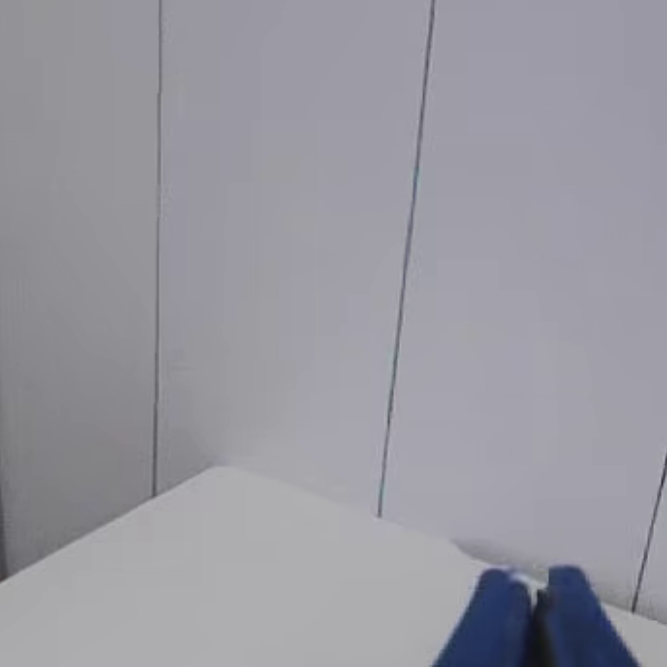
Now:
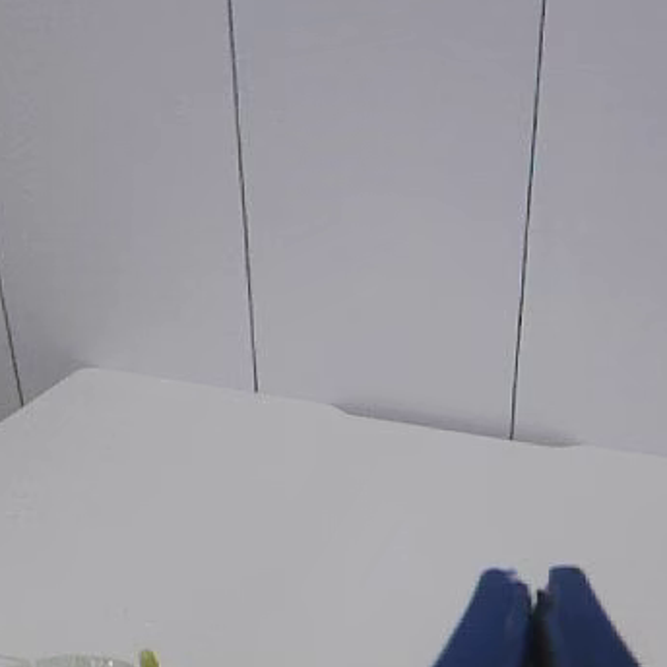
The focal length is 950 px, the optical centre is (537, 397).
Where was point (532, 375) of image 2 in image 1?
[665, 545]
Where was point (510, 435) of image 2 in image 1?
[633, 606]
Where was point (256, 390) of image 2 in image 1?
[380, 515]
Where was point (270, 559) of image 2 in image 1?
out of view
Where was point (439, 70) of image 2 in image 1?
[614, 222]
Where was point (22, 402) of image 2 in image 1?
[153, 486]
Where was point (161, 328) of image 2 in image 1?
[296, 436]
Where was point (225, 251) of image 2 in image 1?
[371, 370]
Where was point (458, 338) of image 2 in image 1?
[592, 493]
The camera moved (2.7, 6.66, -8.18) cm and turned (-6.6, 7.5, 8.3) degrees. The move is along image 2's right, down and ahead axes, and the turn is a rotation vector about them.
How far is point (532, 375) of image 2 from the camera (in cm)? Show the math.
Same point in image 1: (665, 545)
Lens distortion: small
With the camera's turn undone = (665, 545) rotated by (6.6, -7.5, -8.3) degrees = (551, 423)
Disparity in y = 423 - 375 = 48 px
Pixels from centre = 423 - 397 = 26 px
Depth = (focal length * move down - pixels from centre * move ahead) / disparity = (950 * 6.66 - 26 * (-8.18)) / 48 = (6327 - (-212.68)) / 48 = 6539.68 / 48 = 136.2 cm
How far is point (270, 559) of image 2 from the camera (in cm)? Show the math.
Same point in image 1: out of view, so can't triangulate
Depth by eye ≈ 111.5 cm
